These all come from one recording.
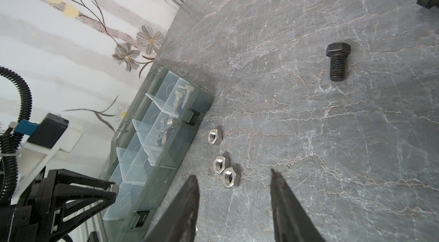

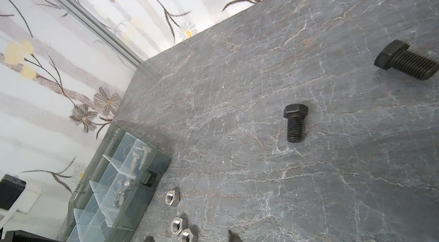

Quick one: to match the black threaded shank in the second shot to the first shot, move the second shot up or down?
Up.
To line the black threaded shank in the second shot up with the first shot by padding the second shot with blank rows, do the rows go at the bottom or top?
Bottom.
